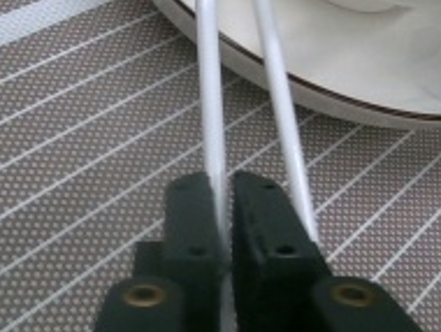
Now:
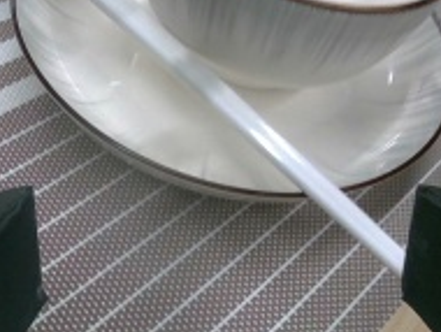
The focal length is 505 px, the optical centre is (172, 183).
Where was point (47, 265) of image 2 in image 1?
[144, 174]
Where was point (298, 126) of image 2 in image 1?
[402, 53]
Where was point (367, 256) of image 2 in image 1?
out of view
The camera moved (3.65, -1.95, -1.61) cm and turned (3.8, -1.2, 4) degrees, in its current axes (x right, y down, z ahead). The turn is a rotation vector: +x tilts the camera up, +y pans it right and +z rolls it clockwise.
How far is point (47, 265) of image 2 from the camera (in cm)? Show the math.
In image 1: (144, 174)
Lens distortion: small
Corrected for the turn = (144, 174) rotated by (-3.8, 1.2, -4) degrees = (155, 209)
Parallax in x = 155 - 47 = 108 px
Pixels from centre = 155 - 172 = -17 px
Depth = (focal length * move right - pixels from centre * move ahead) / parallax = (505 * 3.65 - (-17) * (-1.61)) / 108 = (1843.25 - 27.37) / 108 = 1815.88 / 108 = 16.8 cm
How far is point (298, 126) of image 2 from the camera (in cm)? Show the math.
In image 1: (402, 53)
Lens distortion: small
Corrected for the turn = (402, 53) rotated by (-3.8, 1.2, -4) degrees = (403, 71)
Parallax in x = 403 - 298 = 105 px
Pixels from centre = 403 - 172 = 231 px
Depth = (focal length * move right - pixels from centre * move ahead) / parallax = (505 * 3.65 - 231 * (-1.61)) / 105 = (1843.25 - (-371.91)) / 105 = 2215.16 / 105 = 21.1 cm
